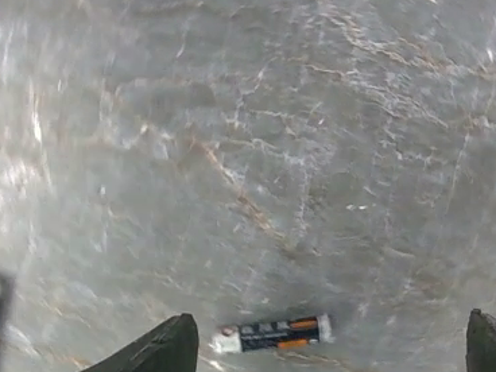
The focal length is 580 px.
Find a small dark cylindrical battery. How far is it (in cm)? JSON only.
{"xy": [281, 334], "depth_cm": 21.3}
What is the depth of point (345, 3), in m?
0.203
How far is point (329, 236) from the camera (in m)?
0.214
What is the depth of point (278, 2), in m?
0.199
